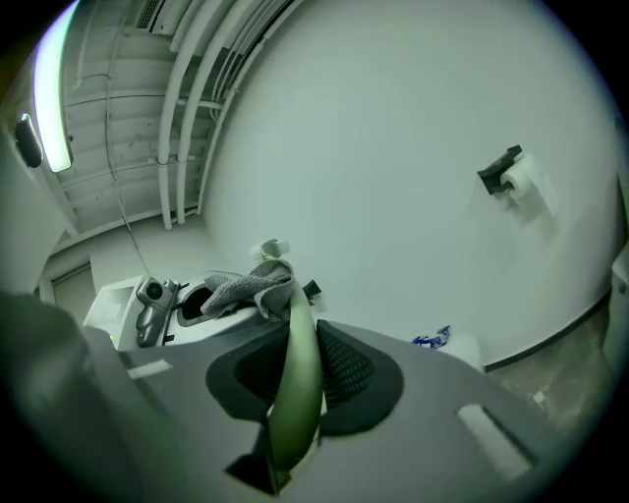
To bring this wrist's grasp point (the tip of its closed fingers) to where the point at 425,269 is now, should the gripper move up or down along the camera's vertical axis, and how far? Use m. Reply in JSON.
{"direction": "down", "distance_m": 0.040}

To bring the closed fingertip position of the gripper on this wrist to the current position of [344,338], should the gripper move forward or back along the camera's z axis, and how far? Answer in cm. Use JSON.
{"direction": "back", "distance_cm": 2.9}

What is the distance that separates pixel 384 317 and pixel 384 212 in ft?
1.79

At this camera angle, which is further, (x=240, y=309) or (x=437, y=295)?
(x=437, y=295)

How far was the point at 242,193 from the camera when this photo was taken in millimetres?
1043

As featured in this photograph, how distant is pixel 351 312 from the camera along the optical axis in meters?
0.82

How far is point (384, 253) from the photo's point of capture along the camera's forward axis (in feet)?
2.02

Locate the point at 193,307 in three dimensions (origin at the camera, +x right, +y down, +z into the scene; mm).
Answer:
(-129, 65, 129)

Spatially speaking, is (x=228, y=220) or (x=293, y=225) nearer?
(x=293, y=225)

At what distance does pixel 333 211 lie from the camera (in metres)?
0.69

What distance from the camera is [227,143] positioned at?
98.4 cm

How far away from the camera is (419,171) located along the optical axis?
1.449 feet

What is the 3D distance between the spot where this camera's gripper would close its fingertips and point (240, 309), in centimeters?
5.2

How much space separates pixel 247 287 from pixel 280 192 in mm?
822

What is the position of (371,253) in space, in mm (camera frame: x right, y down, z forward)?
(268, 30, 652)

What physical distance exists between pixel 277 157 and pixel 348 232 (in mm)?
583

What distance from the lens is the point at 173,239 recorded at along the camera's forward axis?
141.2 cm

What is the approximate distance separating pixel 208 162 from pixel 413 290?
5.976 ft

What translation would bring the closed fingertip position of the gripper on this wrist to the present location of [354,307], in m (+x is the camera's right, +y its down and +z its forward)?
(0.246, 0.288, 0.691)

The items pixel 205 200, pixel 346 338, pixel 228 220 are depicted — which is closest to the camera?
pixel 346 338

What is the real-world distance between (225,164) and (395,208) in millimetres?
1323

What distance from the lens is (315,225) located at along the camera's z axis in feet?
2.53

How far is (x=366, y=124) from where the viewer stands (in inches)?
18.84

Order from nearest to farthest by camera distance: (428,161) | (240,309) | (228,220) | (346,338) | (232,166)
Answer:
(346,338) → (240,309) → (428,161) → (232,166) → (228,220)

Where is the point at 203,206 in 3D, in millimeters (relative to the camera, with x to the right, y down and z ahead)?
(-1323, -495, 1548)

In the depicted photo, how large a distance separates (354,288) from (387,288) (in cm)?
17.6
